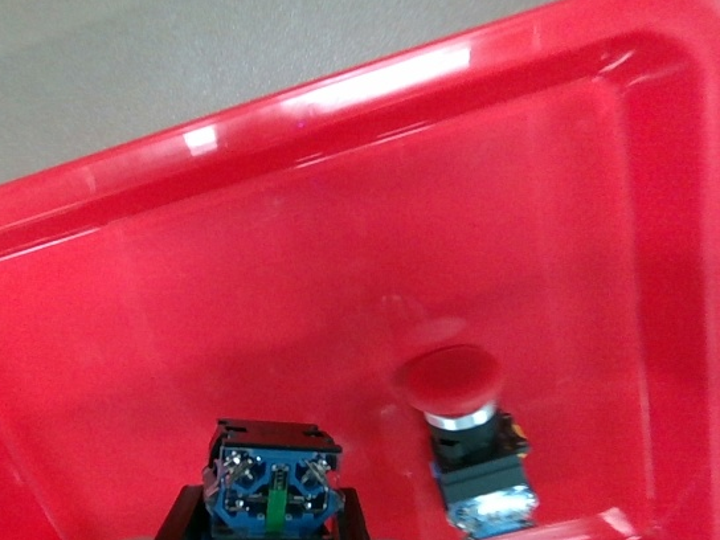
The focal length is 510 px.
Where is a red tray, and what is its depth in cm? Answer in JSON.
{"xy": [500, 188], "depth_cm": 19.6}
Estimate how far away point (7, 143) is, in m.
0.196
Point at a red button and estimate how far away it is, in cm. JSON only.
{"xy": [453, 380], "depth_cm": 21.6}
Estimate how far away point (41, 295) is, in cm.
21.9
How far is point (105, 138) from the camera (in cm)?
19.5
